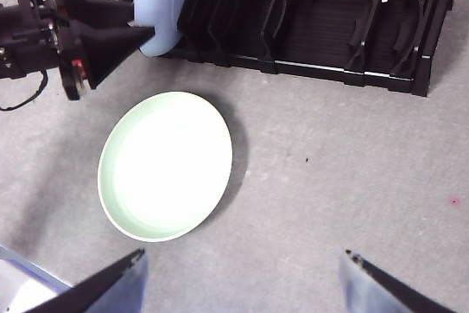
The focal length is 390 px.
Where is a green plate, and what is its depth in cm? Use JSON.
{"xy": [166, 161], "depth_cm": 53.0}
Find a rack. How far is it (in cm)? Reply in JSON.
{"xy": [373, 35], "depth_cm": 44.8}
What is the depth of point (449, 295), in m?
0.37
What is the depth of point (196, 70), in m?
0.55
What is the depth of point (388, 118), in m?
0.43
